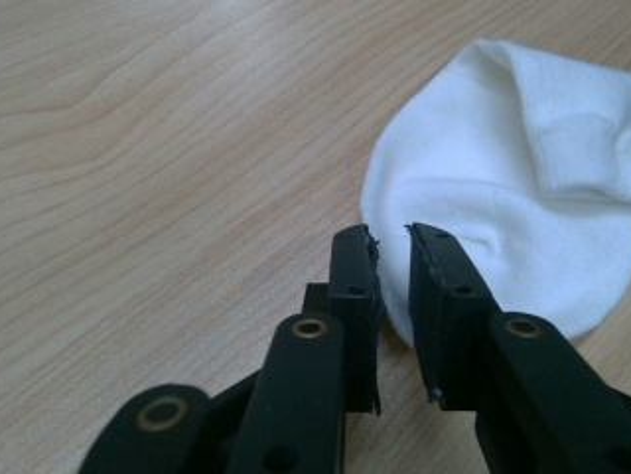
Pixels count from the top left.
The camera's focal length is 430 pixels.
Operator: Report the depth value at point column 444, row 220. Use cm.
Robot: Roughly 10.2 cm.
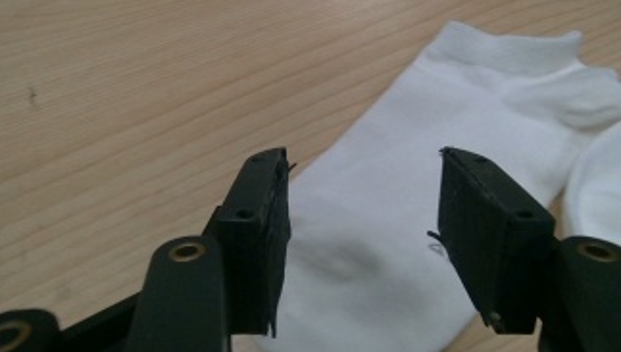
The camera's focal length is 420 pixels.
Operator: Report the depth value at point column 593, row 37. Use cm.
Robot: Roughly 19.8 cm.
